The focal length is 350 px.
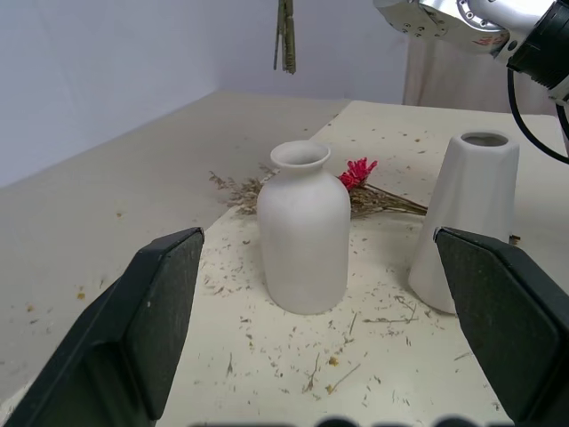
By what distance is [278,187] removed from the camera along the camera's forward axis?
0.825 feet

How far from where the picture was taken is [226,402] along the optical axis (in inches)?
9.42

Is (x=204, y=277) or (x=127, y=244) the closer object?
(x=204, y=277)

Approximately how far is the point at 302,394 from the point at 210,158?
419 mm

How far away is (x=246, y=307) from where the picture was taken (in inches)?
12.11

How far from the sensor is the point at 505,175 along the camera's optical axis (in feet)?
0.750

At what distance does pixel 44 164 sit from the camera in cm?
59.9

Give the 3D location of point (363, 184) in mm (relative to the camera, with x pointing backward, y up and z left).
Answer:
(-392, 35, -88)

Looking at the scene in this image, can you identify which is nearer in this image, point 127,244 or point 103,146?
point 127,244

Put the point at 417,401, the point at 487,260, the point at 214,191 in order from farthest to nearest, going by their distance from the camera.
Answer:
the point at 214,191, the point at 417,401, the point at 487,260

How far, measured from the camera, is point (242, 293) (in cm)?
32.2

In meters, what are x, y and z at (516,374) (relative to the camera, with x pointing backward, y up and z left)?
(-0.068, -0.031, -0.046)

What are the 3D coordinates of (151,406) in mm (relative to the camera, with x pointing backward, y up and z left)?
(-68, -37, 26)

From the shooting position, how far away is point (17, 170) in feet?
1.851

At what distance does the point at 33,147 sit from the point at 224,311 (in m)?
0.498

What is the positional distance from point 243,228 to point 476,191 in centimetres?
24.9

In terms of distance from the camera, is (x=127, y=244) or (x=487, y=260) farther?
(x=127, y=244)

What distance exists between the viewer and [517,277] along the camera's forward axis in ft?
0.224

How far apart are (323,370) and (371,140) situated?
0.438 meters

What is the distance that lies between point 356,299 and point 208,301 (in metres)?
0.132

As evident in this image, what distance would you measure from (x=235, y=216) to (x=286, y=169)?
19.8cm

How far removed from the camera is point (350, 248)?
0.367m

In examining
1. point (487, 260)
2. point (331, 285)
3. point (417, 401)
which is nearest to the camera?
point (487, 260)
